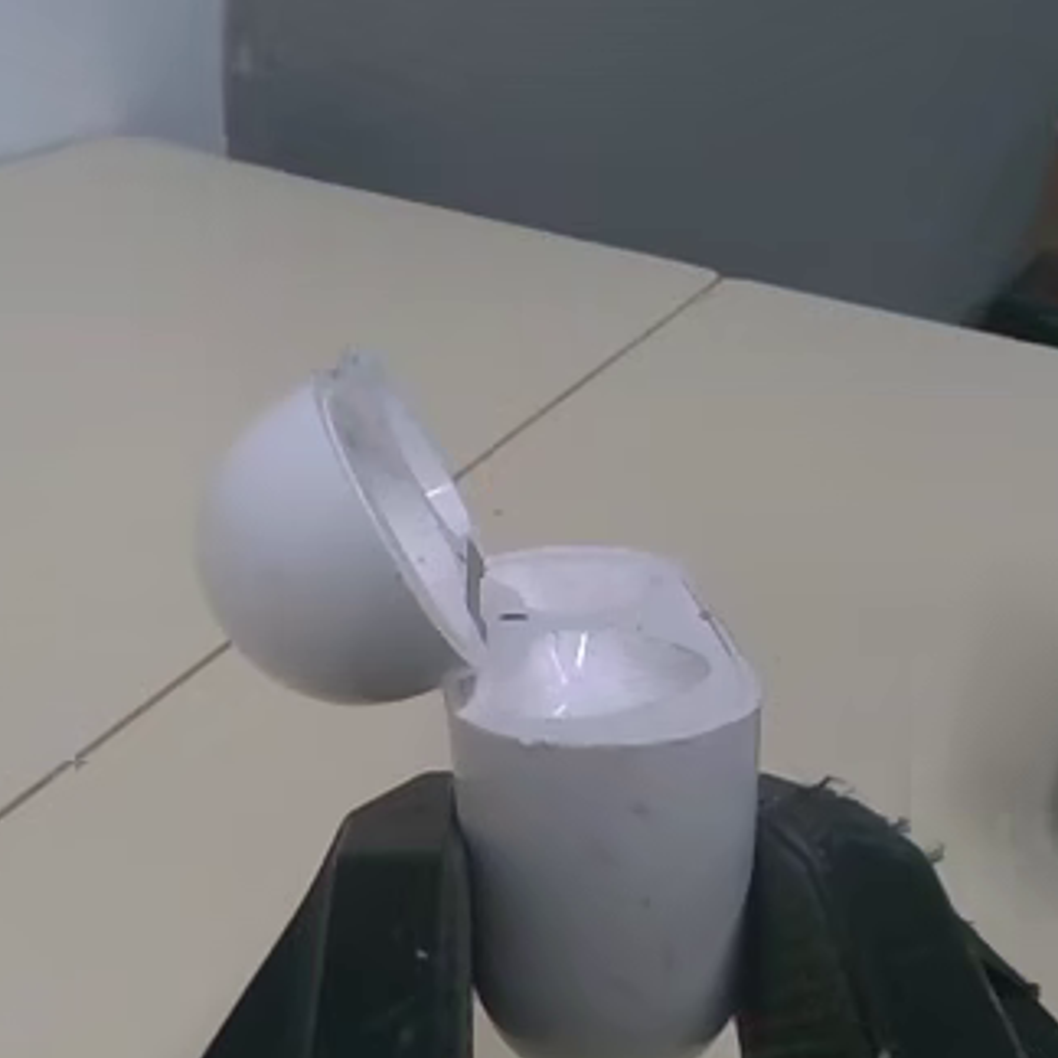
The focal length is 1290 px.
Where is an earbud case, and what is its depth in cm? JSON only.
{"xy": [599, 808], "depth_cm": 7.5}
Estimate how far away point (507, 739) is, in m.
0.076
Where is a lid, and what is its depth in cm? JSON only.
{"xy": [311, 527], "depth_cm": 7.9}
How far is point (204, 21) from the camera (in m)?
0.830
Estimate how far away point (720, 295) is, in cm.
63.1
